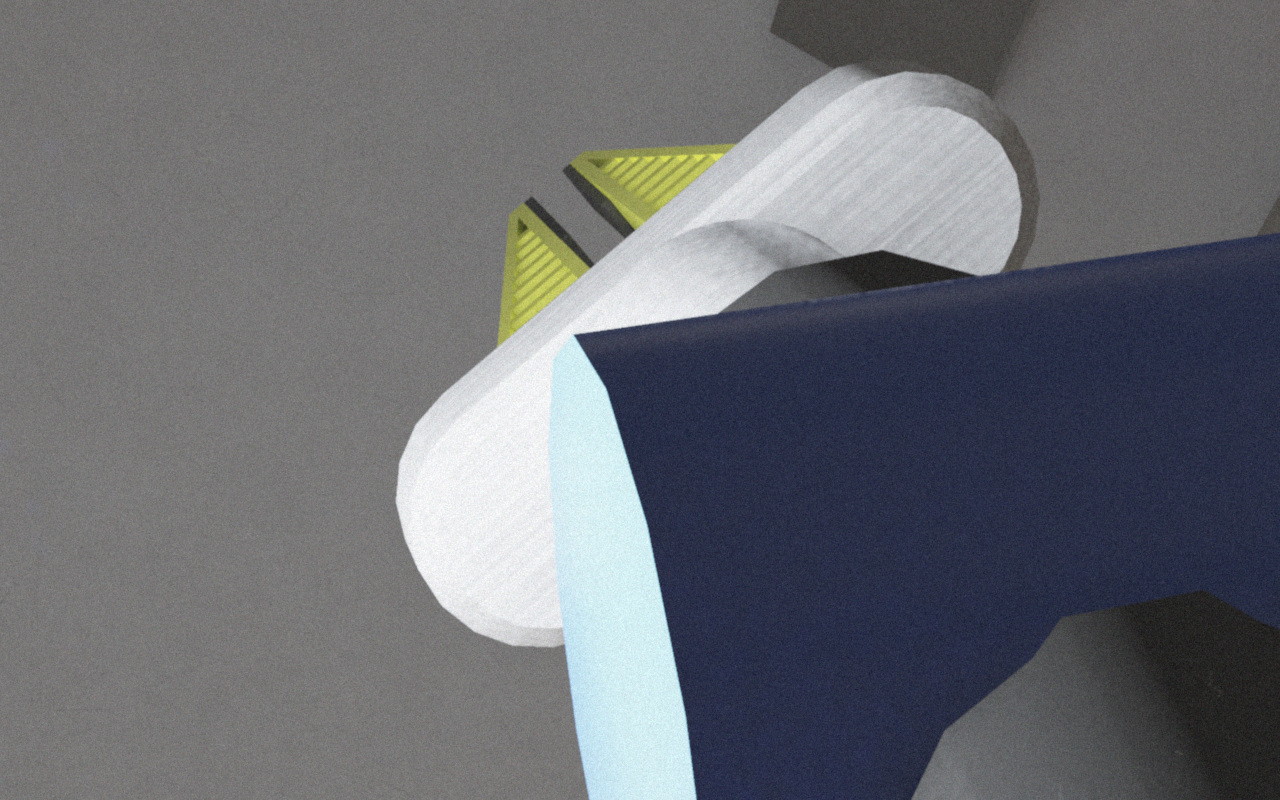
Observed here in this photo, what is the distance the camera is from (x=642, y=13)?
207.4 centimetres

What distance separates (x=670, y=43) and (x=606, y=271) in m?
1.61

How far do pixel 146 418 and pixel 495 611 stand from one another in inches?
58.79

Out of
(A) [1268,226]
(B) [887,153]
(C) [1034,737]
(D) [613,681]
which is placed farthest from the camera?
(A) [1268,226]

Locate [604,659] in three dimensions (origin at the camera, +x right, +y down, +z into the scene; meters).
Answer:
(-0.004, 0.030, 0.330)

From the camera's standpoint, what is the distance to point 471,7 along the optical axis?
6.765 ft

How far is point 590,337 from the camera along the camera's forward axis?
31.5cm

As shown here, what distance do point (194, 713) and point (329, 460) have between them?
193 mm

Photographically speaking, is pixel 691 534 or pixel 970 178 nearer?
pixel 691 534

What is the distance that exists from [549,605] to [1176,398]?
7.40 inches

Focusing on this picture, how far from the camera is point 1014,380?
30.0 centimetres

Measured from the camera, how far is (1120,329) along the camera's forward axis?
306 millimetres

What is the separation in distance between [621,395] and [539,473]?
6.58 inches

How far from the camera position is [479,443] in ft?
1.51

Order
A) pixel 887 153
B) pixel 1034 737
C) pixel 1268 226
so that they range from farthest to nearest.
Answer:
pixel 1268 226
pixel 887 153
pixel 1034 737

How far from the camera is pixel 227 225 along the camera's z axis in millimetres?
1984

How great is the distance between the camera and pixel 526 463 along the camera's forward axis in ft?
1.52

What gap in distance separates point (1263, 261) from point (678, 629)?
8.5 centimetres

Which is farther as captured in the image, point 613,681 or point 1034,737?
point 613,681

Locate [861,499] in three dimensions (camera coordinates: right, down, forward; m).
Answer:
(0.022, 0.010, 0.288)

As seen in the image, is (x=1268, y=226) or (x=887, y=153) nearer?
(x=887, y=153)

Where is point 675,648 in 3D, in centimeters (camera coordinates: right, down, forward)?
(0.3, 2.4, 28.1)

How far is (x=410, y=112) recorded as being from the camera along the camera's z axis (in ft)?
6.65
